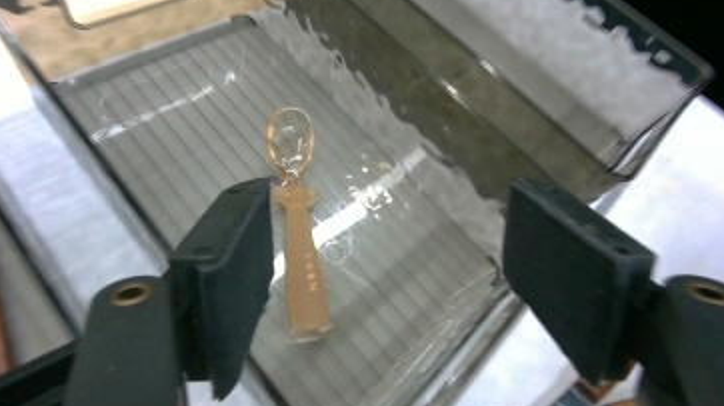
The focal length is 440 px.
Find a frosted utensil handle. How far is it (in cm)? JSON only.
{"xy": [311, 323], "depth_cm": 20.5}
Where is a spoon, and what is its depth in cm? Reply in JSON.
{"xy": [291, 125], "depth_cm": 27.9}
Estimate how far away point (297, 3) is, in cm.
27.9
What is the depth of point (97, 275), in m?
0.20
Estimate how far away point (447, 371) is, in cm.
22.1
